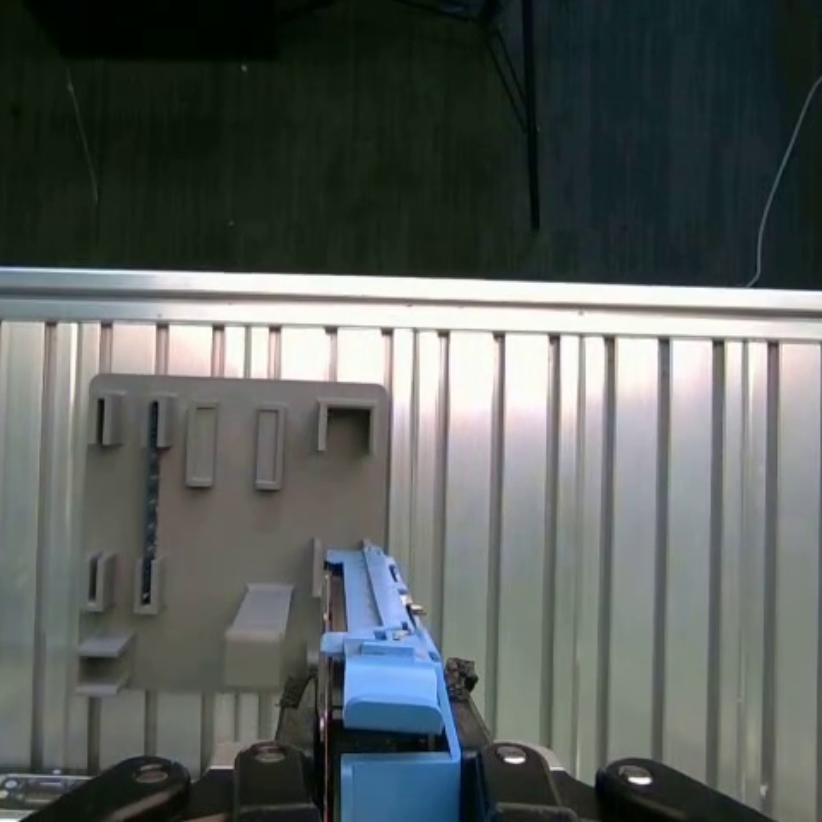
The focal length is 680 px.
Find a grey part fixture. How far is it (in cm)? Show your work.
Location: (221, 483)
Edge pixels: (82, 534), (358, 543)
Size in the image = √((358 − 82)² + (543 − 534)²) = 276 px
Real size ≈ 18.9 cm
Distance = focal length × real size / size in the image = 680 × 18.9 / 276 = 46.6 cm
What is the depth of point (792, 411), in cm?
48.1
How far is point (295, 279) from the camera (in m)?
0.476
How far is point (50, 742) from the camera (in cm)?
46.7
